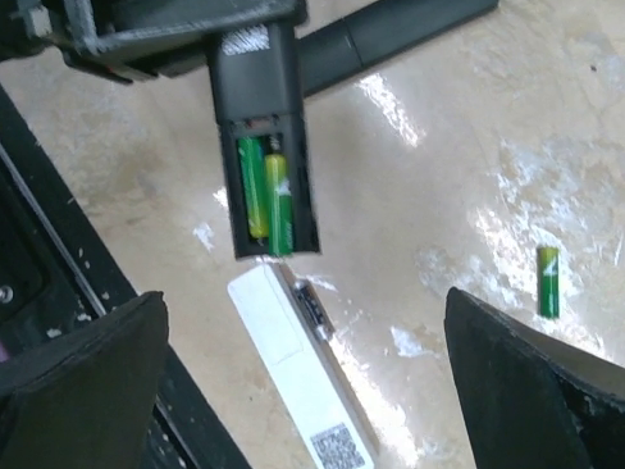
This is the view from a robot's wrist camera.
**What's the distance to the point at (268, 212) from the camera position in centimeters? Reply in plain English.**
About 21.4cm.

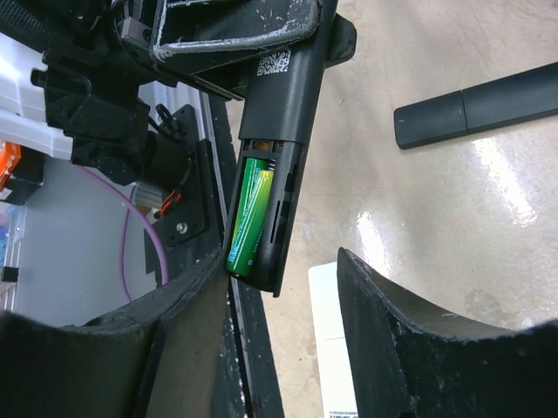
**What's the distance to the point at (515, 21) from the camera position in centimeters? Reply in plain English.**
About 27.8cm.

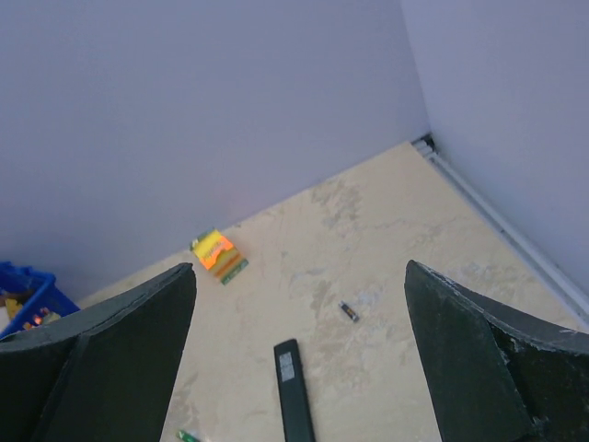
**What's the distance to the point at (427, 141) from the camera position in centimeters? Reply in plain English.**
About 81.4cm.

